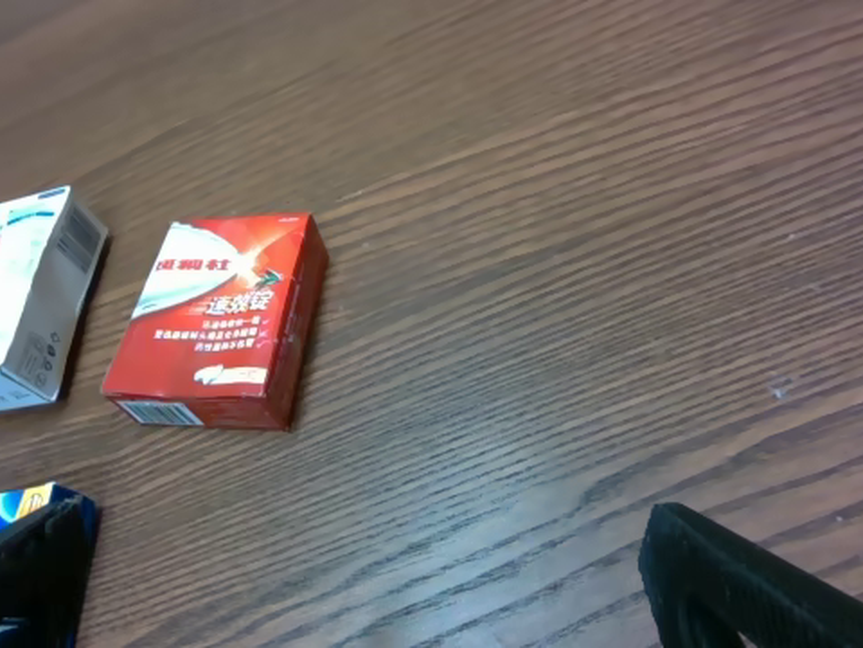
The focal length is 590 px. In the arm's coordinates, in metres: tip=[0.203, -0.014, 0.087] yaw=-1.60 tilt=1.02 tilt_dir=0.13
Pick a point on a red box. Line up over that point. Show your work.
Red box: at (207, 360)
Going straight down, the gripper lands at: (441, 610)
Error right in the image ~ -0.077 m
Error up in the image ~ 0.083 m
Image right, in the arm's axes = (cos(yaw), sin(yaw)) = (cos(-1.60), sin(-1.60)) = (-0.029, -1.000)
Image up, in the arm's axes = (-sin(yaw), cos(yaw)) = (1.000, -0.029)
Move = error right * image right + error up * image up = -0.077 * (-0.029, -1.000) + 0.083 * (1.000, -0.029) = (0.085, 0.075) m
Goal = tip + move = (0.203, -0.014) + (0.085, 0.075) = (0.288, 0.061) m
Length of the move = sqrt(0.085**2 + 0.075**2) = 0.113 m
Lined up to begin with (within 0.02 m)? 0.113 >= 0.02, so no
